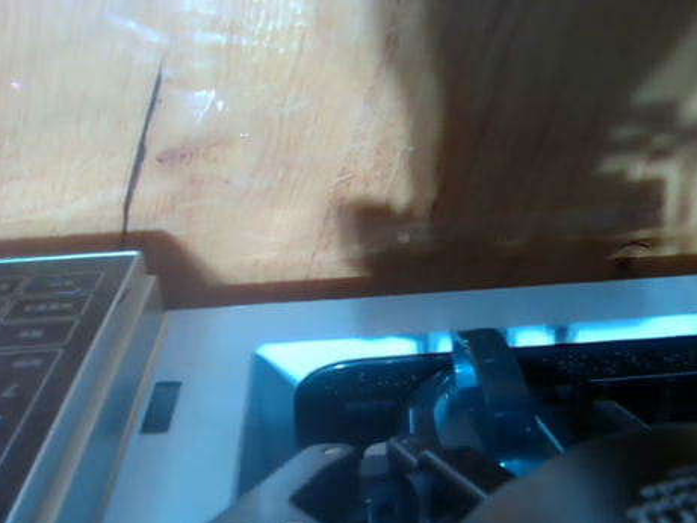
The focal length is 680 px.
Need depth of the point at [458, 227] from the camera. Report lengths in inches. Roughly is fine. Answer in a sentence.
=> In this image, the depth of the point at [458, 227] is roughly 13 inches.
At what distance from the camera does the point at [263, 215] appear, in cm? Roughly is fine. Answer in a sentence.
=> The depth of the point at [263, 215] is 31 centimetres.
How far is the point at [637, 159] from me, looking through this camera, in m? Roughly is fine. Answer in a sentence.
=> The point at [637, 159] lies at roughly 0.31 metres from the camera.
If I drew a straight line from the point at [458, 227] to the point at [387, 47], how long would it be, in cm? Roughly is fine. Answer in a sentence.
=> The point at [387, 47] lies at a distance from the point at [458, 227] of about 9 centimetres.
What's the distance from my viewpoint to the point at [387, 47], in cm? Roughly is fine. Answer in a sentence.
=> The distance between the lens and the point at [387, 47] is 28 centimetres.
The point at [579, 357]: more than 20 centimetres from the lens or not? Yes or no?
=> Yes
